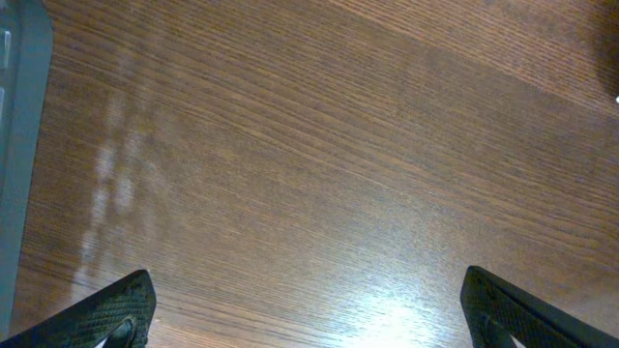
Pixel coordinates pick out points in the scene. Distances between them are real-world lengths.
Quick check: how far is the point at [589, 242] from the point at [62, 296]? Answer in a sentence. As the crow flies, the point at [589, 242] to the point at [62, 296] is 43.5 cm.
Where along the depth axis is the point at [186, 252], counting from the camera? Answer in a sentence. The camera depth at the point at [186, 252] is 25.0 cm.
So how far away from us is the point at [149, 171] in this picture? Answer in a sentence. In this image, the depth of the point at [149, 171] is roughly 23.5 cm.
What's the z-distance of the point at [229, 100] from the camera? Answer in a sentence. The point at [229, 100] lies at roughly 22.4 cm from the camera.
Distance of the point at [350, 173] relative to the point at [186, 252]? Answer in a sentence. Between the point at [186, 252] and the point at [350, 173], the distance is 14.5 cm.
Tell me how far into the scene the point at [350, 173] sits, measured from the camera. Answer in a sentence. The depth of the point at [350, 173] is 23.7 cm.
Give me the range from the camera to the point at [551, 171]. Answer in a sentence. The z-distance from the camera to the point at [551, 171] is 23.7 cm.
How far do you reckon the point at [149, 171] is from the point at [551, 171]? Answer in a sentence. Taking depth into account, the point at [149, 171] and the point at [551, 171] are 30.6 cm apart.
